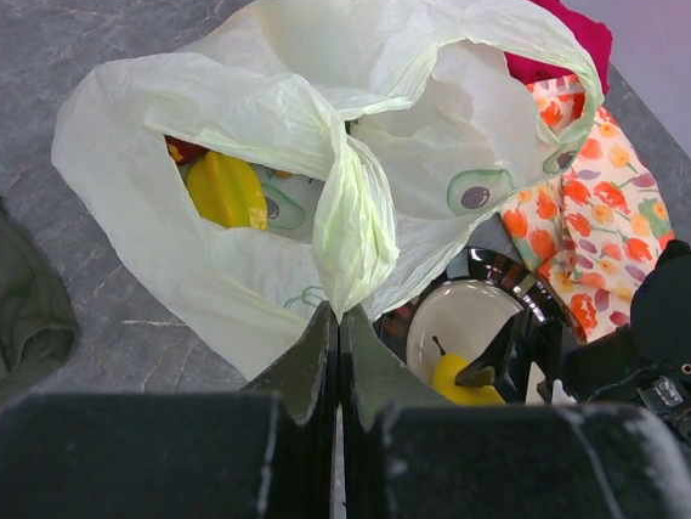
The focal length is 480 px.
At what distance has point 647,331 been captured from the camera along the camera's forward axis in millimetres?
221

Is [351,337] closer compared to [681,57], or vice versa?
[351,337]

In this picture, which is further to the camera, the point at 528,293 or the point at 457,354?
the point at 528,293

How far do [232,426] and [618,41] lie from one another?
0.870 metres

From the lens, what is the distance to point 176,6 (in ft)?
1.621

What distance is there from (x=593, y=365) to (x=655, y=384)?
3.4cm

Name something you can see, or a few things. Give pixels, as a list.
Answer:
- bag [254,116]

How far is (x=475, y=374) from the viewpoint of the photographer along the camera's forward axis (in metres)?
0.353

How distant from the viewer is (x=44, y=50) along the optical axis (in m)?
0.434

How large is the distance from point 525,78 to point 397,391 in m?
0.611

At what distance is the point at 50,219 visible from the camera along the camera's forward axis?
0.391 metres

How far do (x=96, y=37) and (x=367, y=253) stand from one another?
46.1cm

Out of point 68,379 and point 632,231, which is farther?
point 632,231

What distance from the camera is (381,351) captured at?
10.4 cm

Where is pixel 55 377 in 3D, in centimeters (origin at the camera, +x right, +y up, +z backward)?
(-22.0, -8.9, -35.8)

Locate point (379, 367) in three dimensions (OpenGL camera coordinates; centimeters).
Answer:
(0.7, -2.1, -9.5)

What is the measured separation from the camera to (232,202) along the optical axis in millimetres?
390

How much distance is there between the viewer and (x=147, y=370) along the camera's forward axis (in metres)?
0.379
